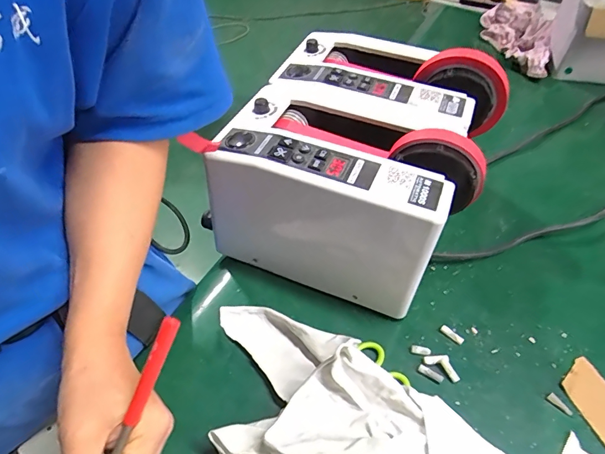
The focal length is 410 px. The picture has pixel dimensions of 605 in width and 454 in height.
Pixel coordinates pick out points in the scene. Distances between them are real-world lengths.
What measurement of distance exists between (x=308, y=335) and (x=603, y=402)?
0.259 metres

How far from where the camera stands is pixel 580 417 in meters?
0.352

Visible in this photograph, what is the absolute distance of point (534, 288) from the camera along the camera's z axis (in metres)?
0.444

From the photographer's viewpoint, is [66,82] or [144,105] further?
[144,105]

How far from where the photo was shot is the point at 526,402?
1.186 ft

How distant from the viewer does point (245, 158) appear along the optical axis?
342 mm

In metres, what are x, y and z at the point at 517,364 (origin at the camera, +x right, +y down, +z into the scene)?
(0.198, 0.127, 0.383)

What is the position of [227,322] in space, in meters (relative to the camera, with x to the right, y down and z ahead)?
(-0.072, 0.092, 0.398)

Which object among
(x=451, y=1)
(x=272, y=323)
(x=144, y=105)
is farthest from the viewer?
(x=451, y=1)

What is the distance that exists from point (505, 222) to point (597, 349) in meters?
0.156

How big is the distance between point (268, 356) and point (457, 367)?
0.174 metres

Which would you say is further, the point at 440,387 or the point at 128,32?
the point at 440,387

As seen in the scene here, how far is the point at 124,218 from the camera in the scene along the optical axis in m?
0.286

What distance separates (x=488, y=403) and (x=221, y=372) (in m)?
0.236

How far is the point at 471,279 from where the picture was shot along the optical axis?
440 mm

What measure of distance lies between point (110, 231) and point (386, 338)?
26.5 cm

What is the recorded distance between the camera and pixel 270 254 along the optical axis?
1.480 feet

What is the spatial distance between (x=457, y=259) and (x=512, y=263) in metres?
0.063

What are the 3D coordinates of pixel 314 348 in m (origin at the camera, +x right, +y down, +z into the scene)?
(0.011, 0.109, 0.371)

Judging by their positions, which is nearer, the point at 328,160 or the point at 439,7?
the point at 328,160

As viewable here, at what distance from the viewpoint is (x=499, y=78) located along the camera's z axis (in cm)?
41.6

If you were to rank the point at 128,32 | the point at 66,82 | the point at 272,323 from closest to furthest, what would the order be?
the point at 66,82
the point at 128,32
the point at 272,323

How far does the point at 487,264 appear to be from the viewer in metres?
0.456
